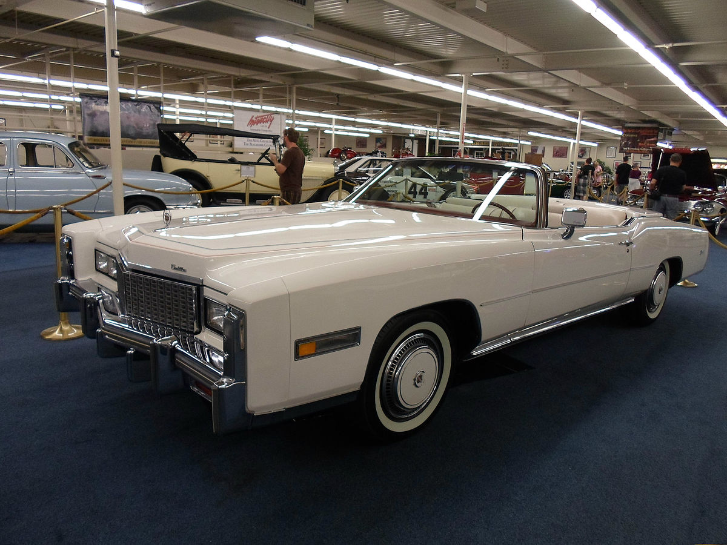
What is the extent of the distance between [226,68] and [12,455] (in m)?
14.8

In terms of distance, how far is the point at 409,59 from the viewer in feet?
41.7

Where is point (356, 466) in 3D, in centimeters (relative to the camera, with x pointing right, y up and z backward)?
(-3, -92, -238)

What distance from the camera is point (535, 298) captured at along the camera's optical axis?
9.77 ft

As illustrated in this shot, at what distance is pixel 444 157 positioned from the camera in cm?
350

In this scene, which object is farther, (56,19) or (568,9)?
(56,19)

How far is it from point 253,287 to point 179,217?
5.30ft

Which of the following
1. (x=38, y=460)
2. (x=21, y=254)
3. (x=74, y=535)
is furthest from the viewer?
(x=21, y=254)

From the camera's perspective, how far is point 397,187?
374cm

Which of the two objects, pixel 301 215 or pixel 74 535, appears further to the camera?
pixel 301 215

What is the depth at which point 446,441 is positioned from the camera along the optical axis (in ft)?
8.59

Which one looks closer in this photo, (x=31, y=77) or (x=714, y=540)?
(x=714, y=540)

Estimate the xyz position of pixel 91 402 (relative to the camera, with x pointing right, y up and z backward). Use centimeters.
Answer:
(-155, -74, -286)

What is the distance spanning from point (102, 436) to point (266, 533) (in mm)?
1124

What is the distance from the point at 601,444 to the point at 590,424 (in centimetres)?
21

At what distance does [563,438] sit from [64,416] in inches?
106

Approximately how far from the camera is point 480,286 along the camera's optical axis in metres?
2.58

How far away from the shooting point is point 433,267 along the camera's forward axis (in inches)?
91.7

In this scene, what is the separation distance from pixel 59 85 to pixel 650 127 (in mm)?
26054

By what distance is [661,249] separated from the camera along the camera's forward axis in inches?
168

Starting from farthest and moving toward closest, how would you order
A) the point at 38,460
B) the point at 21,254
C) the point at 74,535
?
the point at 21,254, the point at 38,460, the point at 74,535

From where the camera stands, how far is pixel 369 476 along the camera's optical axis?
2303mm

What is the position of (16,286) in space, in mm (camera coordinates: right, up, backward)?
(-3544, -145, -5117)
